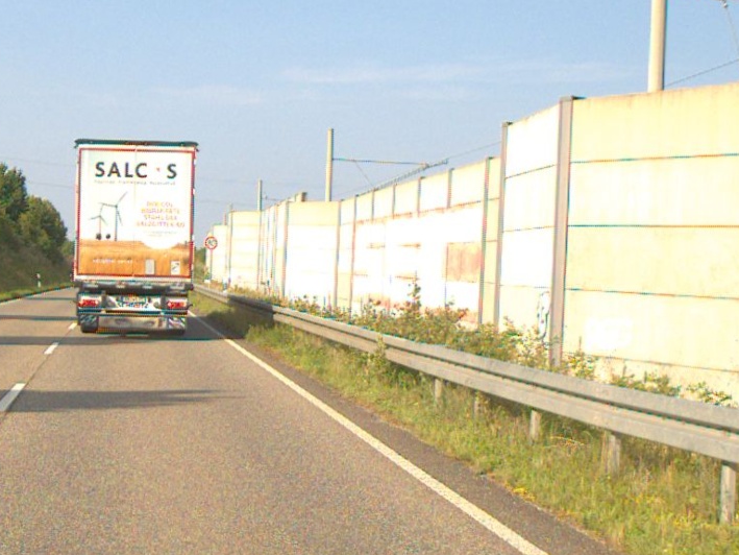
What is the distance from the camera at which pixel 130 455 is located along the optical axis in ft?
44.3

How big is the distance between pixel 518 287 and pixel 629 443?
19.1 meters

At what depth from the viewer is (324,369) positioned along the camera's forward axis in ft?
79.9

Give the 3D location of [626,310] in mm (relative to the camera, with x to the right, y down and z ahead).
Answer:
(4021, 490, 27350)

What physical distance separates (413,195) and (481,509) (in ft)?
145

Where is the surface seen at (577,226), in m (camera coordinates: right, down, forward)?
(3.41, -0.81, 28.52)

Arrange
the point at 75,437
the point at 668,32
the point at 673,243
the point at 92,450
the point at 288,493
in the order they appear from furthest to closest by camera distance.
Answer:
1. the point at 668,32
2. the point at 673,243
3. the point at 75,437
4. the point at 92,450
5. the point at 288,493

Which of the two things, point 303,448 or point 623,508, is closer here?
point 623,508

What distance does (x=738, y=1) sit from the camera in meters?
31.5

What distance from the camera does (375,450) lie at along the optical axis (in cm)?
1459

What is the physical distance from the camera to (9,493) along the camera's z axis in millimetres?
10905

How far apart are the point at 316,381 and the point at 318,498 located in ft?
39.3

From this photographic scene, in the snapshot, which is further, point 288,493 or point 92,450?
point 92,450

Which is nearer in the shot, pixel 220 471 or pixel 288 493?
pixel 288 493

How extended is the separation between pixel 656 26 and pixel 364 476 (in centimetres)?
1968

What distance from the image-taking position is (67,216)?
3436 centimetres

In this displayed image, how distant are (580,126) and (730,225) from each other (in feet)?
12.8

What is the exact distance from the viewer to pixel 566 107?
28.7m

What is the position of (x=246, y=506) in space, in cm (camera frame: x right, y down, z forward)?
(-79, 141, 1085)

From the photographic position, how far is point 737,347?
83.0 feet

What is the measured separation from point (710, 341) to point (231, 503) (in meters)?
15.9

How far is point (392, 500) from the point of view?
37.4 feet

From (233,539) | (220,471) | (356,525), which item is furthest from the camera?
(220,471)
